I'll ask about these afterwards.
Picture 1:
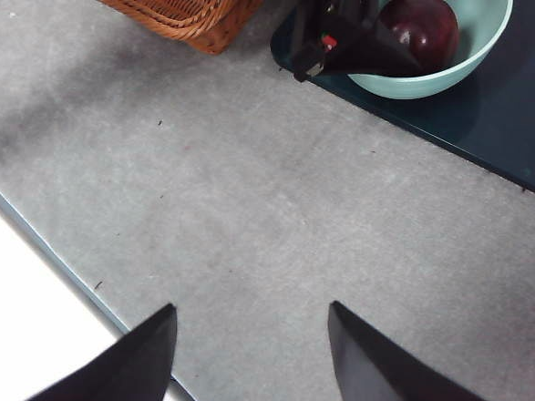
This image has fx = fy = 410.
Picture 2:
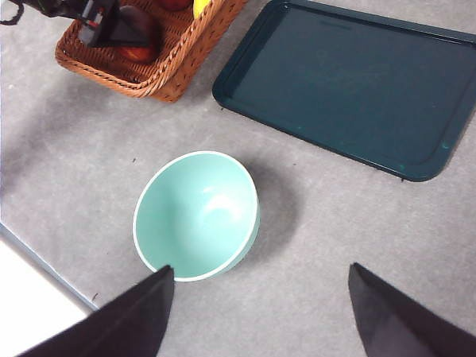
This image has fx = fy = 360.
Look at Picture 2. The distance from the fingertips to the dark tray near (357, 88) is 299 mm.
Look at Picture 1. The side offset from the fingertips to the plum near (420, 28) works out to 111 mm to the right.
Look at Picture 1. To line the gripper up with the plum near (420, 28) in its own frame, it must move 90 mm up.
